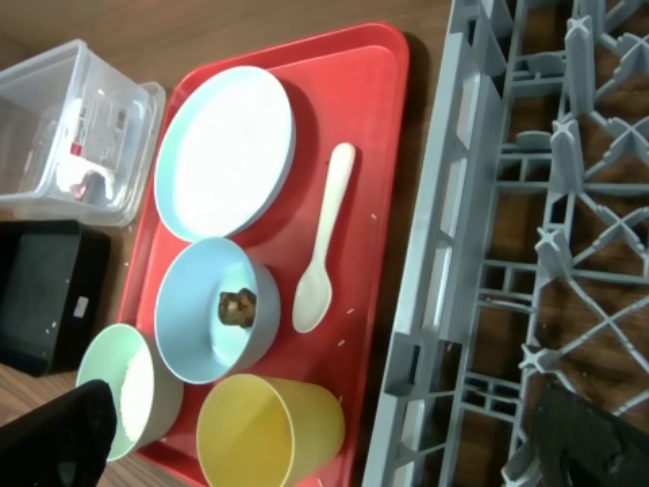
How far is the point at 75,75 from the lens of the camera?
0.46 m

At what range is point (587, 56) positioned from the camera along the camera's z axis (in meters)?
0.22

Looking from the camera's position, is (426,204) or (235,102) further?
(235,102)

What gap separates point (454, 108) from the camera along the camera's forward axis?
9.12 inches

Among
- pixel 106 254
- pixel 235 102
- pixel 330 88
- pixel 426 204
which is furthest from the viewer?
pixel 106 254

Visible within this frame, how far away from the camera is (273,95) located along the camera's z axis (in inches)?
16.36

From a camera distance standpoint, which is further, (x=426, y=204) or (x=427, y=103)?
(x=427, y=103)

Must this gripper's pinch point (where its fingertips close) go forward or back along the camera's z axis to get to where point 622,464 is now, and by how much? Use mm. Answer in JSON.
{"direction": "back", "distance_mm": 27}

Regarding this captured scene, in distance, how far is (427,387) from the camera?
0.23m

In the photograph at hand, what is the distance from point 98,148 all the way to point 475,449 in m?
0.47

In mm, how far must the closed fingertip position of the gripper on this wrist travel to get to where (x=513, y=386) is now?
201

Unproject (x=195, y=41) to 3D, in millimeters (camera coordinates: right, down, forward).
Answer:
(-160, -250, 538)

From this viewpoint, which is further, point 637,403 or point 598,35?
point 598,35

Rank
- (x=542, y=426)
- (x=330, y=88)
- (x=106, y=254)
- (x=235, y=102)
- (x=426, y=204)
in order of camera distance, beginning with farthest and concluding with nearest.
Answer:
1. (x=106, y=254)
2. (x=235, y=102)
3. (x=330, y=88)
4. (x=426, y=204)
5. (x=542, y=426)

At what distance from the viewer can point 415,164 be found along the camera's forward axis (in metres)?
0.34

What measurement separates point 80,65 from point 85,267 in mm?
222

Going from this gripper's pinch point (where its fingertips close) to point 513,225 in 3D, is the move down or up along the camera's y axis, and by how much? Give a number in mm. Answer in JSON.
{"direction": "up", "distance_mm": 46}

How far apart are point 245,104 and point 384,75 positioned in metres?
0.15

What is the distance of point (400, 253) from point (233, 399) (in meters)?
0.15

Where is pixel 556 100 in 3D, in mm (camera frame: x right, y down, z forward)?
(152, -94, 287)

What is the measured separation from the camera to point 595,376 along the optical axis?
9.67 inches

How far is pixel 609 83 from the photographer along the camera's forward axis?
0.26 metres

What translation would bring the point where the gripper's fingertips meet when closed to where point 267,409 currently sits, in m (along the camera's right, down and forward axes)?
(-0.041, 0.084, 0.219)

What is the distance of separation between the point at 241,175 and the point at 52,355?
0.958 feet

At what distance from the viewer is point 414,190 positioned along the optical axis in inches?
13.09

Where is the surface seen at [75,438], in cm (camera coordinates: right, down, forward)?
(-4.6, 3.6, 8.0)

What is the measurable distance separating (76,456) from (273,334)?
10.83 inches
